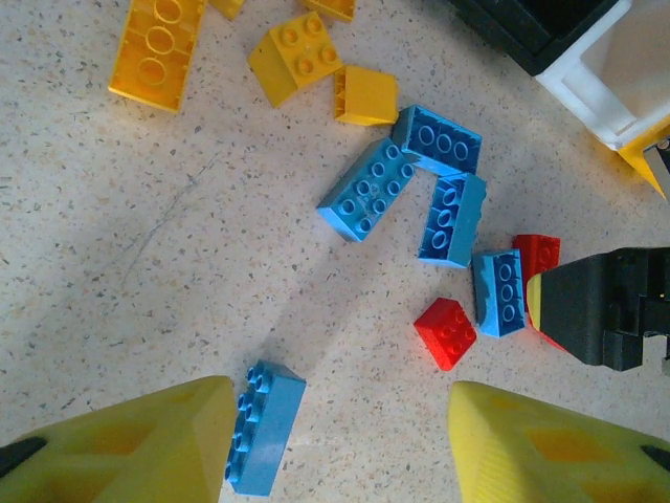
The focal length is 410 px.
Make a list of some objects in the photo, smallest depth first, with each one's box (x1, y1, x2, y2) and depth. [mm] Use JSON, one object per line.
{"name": "yellow toy brick", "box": [109, 0, 206, 112], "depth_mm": 195}
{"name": "yellow toy brick", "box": [248, 12, 342, 107], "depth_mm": 210}
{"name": "blue toy brick", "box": [225, 360, 306, 496], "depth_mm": 215}
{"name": "blue toy brick", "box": [317, 138, 416, 242], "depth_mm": 248}
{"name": "yellow toy brick", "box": [334, 65, 398, 126], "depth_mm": 255}
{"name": "blue toy brick", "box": [392, 105, 482, 176], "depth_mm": 272}
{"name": "red toy brick", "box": [414, 298, 476, 371], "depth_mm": 285}
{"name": "blue toy brick", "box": [418, 173, 486, 268], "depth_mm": 285}
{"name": "blue toy brick", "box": [472, 249, 526, 337], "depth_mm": 311}

